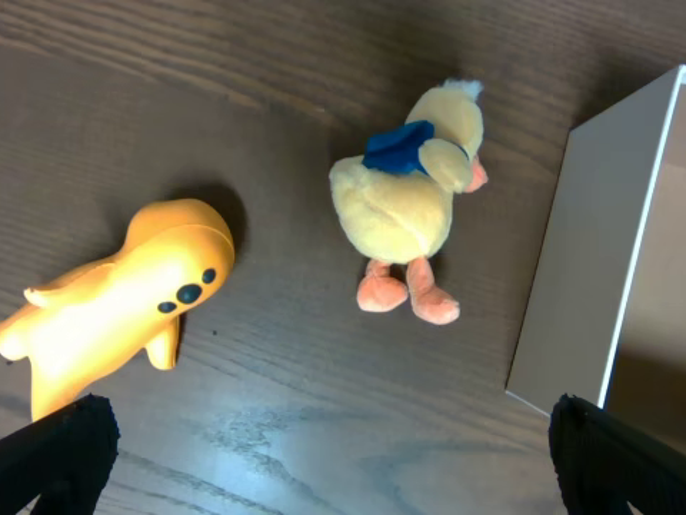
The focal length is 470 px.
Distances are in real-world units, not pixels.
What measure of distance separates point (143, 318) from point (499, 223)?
234mm

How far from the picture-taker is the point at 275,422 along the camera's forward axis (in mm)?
305

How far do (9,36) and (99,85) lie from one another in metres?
0.072

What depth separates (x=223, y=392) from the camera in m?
0.304

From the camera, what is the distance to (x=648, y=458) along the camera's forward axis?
0.067 meters

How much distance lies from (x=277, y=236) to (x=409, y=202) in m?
0.099

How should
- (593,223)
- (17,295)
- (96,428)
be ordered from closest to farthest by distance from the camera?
(96,428), (593,223), (17,295)

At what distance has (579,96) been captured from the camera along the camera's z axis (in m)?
0.329

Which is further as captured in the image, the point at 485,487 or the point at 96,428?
the point at 485,487

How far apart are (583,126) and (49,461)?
33.6 centimetres

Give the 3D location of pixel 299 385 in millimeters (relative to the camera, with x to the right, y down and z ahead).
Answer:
(-29, 85, 307)

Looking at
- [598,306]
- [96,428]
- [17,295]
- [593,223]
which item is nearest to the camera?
[96,428]

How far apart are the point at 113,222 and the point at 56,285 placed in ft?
0.284

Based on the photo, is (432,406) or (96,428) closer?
(96,428)

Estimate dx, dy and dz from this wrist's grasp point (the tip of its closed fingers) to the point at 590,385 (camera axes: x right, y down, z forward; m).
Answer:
(0.120, 0.026, 0.125)

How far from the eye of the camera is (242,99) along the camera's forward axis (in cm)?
31.5

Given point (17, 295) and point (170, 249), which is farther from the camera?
point (17, 295)

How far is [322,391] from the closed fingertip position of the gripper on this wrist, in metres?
0.220

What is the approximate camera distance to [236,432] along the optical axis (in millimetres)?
303

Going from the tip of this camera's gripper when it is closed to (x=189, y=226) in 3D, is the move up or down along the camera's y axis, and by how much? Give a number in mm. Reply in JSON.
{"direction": "up", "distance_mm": 50}

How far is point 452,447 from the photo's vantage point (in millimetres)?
311

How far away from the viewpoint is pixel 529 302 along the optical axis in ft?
1.042

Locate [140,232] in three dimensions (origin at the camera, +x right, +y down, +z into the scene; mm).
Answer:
(-111, -14, 252)

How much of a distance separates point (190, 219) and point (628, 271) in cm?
22.1

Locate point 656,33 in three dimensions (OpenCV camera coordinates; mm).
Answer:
(223, -159, 335)

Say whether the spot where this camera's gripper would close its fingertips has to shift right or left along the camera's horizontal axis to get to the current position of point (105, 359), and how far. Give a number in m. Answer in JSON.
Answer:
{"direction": "left", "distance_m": 0.128}

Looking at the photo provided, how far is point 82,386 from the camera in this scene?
25.3 cm
